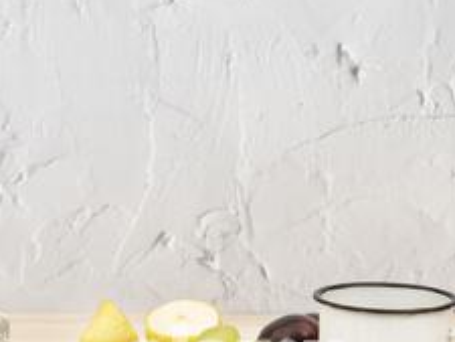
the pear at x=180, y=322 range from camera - 1.3 metres
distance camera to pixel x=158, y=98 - 1.6 metres
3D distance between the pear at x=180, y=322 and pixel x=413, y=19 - 0.3 metres
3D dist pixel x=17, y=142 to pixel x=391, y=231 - 0.3 metres
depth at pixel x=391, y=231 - 1.6 metres
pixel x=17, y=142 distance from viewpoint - 1.6 metres
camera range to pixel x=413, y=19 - 1.5 metres
